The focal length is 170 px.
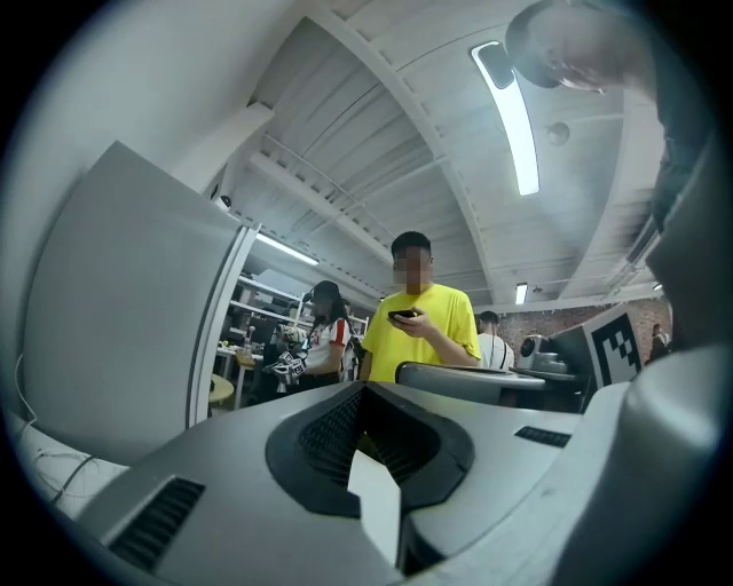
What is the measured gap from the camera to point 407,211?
2.110 metres

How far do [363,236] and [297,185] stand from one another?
1.197 meters

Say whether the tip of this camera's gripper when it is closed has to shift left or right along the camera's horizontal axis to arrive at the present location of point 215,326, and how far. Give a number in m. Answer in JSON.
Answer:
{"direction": "left", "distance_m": 0.414}

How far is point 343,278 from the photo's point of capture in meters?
4.299

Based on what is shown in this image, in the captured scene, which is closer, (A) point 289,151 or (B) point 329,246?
(A) point 289,151

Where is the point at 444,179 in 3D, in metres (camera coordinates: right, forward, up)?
(0.839, 1.551, 1.200)

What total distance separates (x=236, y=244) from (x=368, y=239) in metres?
2.383

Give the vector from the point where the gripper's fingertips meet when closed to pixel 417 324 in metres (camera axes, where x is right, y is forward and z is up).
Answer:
(0.158, 0.426, -0.050)

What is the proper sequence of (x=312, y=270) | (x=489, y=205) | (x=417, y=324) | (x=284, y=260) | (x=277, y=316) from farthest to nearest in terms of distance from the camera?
(x=312, y=270), (x=284, y=260), (x=277, y=316), (x=489, y=205), (x=417, y=324)

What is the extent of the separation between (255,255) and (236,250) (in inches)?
132.54

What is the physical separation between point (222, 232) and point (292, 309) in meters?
3.011

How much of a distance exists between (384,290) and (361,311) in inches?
36.75

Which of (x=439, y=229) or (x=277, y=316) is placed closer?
(x=439, y=229)

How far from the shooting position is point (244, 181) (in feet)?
6.153

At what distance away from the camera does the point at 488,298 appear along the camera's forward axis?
158.61 inches

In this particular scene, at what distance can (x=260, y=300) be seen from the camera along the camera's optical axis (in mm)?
3273

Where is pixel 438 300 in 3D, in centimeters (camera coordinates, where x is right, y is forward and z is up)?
(31.7, 72.5, -3.6)

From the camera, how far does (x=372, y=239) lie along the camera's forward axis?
9.072ft

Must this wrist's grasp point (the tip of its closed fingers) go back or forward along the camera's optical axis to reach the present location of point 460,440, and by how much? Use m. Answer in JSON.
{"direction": "back", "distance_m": 0.063}

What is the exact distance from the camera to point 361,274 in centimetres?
426.9

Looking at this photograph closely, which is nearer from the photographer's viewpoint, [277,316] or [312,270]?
[277,316]

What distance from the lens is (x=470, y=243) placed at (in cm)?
241.5

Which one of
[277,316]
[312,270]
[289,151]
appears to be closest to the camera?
[289,151]

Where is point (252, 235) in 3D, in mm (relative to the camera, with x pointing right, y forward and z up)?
(-358, 479, 181)

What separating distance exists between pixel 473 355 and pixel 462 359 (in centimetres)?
6.0

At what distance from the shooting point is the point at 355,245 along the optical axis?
10.180 feet

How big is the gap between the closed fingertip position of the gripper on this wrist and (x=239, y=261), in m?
0.529
